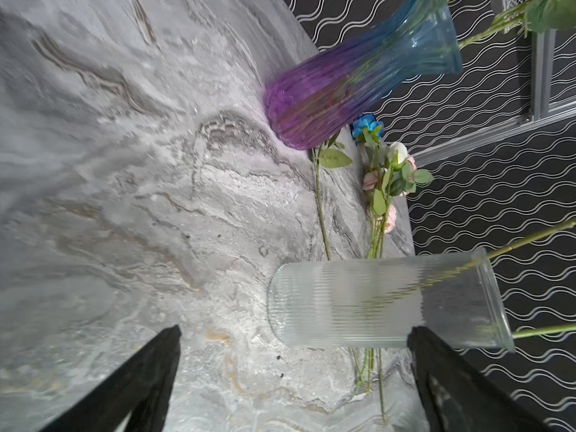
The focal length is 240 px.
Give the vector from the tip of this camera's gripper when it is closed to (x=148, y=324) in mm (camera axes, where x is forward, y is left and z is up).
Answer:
(86, 103, -27)

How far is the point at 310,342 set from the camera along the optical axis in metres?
0.252

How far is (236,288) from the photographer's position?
243 mm

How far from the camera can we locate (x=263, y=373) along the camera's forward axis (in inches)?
9.74

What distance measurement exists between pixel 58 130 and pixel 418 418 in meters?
0.697

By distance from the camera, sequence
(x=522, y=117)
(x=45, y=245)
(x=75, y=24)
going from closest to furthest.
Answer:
1. (x=45, y=245)
2. (x=75, y=24)
3. (x=522, y=117)

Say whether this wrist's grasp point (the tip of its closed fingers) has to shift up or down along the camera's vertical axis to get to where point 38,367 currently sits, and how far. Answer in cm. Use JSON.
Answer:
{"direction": "down", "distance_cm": 3.1}

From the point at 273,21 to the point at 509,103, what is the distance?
0.714 meters

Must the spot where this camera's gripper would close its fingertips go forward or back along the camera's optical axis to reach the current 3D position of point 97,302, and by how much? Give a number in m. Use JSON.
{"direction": "forward", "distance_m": 0.067}

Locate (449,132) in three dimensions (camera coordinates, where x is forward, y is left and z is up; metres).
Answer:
(0.771, -0.536, 0.260)

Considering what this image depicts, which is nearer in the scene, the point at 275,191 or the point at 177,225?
the point at 177,225

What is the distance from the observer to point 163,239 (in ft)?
0.660

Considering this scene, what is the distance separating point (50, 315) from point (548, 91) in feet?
3.234

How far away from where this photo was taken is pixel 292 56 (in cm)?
42.7

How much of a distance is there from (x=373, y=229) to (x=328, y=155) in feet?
0.704

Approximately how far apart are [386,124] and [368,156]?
0.277m

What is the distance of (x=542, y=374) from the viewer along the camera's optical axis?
0.542 m

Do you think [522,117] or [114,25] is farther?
[522,117]

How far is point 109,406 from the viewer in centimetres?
6.6

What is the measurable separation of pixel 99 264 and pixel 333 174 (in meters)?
0.370

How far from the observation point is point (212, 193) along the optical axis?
24.4 cm

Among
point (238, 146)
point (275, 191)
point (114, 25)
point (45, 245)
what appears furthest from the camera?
point (275, 191)

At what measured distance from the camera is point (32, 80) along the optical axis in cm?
15.8

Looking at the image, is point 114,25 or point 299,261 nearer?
point 114,25

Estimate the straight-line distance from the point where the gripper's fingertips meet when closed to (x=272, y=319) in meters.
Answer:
0.177

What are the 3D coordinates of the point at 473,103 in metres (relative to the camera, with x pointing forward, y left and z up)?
(0.667, -0.541, 0.306)

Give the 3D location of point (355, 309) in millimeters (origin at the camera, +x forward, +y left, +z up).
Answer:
(222, -62, -79)
